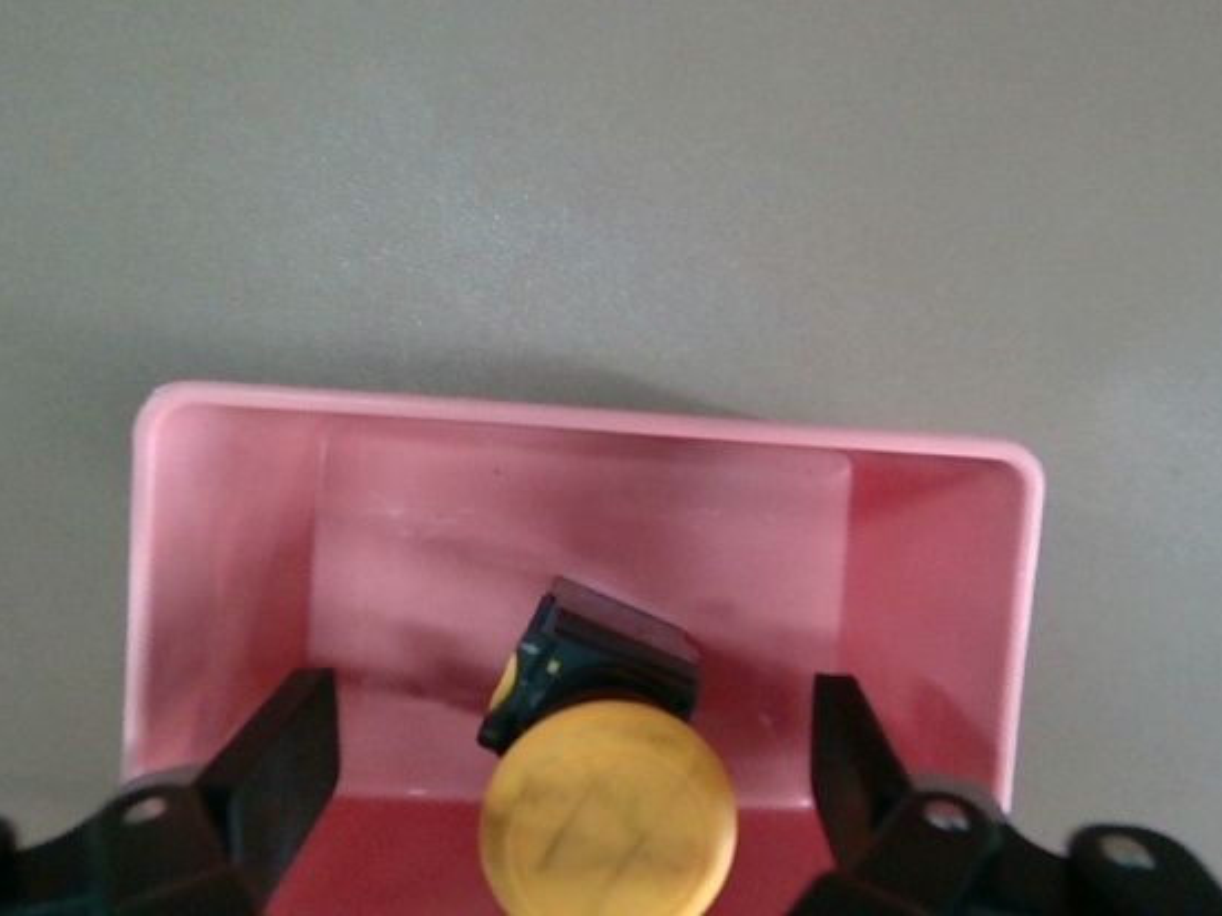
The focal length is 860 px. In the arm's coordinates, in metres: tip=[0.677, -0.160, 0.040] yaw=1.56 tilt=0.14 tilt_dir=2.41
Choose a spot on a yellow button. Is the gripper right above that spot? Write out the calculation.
Yellow button: at (613, 806)
Going straight down, the gripper lands at: (583, 699)
Offset right in the picture ≈ 0.003 m
Offset up in the picture ≈ -0.002 m
Picture right, in the arm's axes = (cos(yaw), sin(yaw)) = (cos(1.56), sin(1.56)) = (0.011, 1.000)
Picture up, in the arm's axes = (-sin(yaw), cos(yaw)) = (-1.000, 0.011)
Move = offset right × picture right + offset up × picture up = 0.003 × (0.011, 1.000) + (-0.002) × (-1.000, 0.011) = (0.002, 0.003) m
New position = tip + move = (0.677, -0.160) + (0.002, 0.003) = (0.679, -0.157) m
Distance to move = √(0.002² + 0.003²) = 0.004 m
Lined up (within 0.02 m)? 0.004 < 0.02, so yes
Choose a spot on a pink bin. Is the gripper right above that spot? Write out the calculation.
Pink bin: at (380, 537)
Going straight down, the gripper lands at: (583, 699)
Offset right in the picture ≈ -0.045 m
Offset up in the picture ≈ 0.025 m
Picture right, in the arm's axes = (cos(yaw), sin(yaw)) = (cos(1.56), sin(1.56)) = (0.011, 1.000)
Picture up, in the arm's axes = (-sin(yaw), cos(yaw)) = (-1.000, 0.011)
Move = offset right × picture right + offset up × picture up = -0.045 × (0.011, 1.000) + 0.025 × (-1.000, 0.011) = (-0.025, -0.045) m
New position = tip + move = (0.677, -0.160) + (-0.025, -0.045) = (0.652, -0.205) m
Distance to move = √((-0.025)² + (-0.045)²) = 0.051 m
Lined up (within 0.02 m)? 0.051 ≥ 0.02, so no
